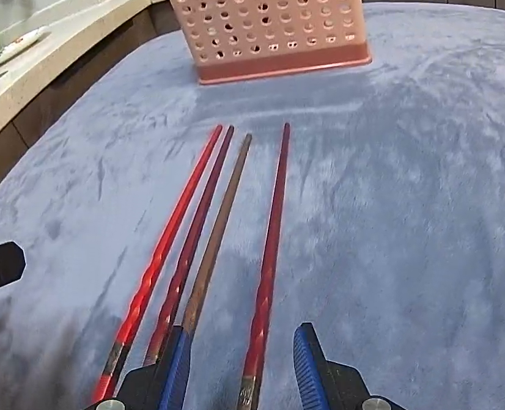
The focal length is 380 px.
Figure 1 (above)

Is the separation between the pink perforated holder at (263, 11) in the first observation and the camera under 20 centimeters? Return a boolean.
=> False
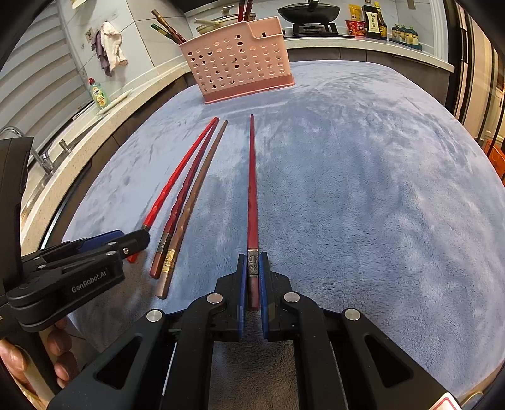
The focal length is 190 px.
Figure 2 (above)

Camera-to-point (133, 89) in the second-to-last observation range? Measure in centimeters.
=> Around 45.0 centimeters
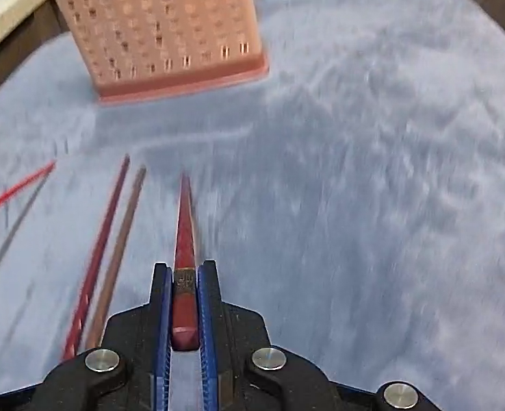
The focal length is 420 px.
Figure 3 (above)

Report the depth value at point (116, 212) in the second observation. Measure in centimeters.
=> Around 20.9 centimeters
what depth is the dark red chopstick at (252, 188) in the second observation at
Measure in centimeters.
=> Around 16.4 centimeters
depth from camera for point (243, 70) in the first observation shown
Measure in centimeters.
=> Around 37.9 centimeters
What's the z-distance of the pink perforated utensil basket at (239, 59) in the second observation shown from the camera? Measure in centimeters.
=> Around 26.6 centimeters
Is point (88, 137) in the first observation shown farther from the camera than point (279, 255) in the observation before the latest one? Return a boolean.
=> True
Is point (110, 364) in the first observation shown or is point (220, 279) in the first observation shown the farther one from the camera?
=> Point (220, 279) in the first observation shown
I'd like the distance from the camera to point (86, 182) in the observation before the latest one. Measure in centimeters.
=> Around 33.7 centimeters
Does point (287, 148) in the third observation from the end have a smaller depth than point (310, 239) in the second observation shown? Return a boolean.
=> False
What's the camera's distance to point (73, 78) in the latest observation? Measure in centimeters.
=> Around 49.2 centimeters
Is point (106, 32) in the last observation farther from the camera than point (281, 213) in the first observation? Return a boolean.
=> True
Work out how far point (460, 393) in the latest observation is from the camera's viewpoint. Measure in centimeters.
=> Around 18.1 centimeters
